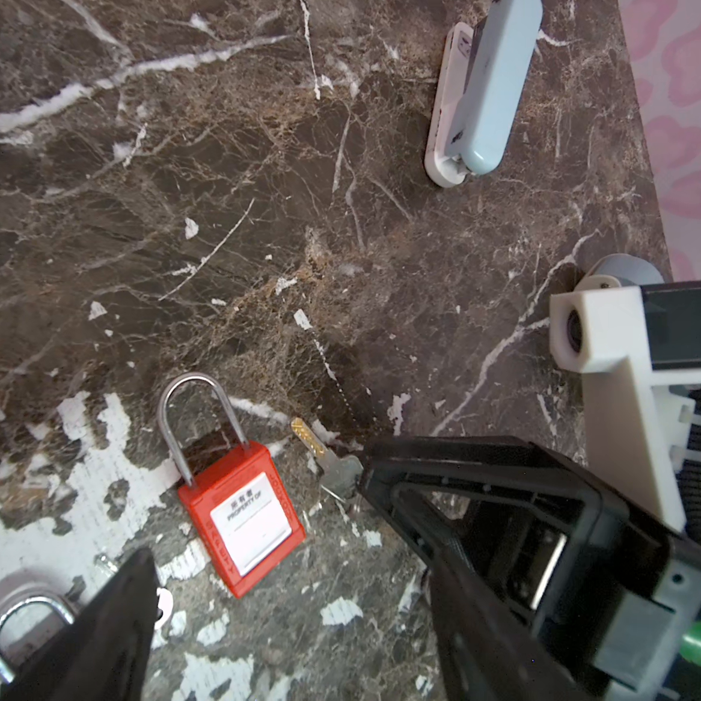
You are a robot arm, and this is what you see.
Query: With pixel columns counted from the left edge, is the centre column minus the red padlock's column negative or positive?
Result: positive
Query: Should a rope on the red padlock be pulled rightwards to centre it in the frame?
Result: yes
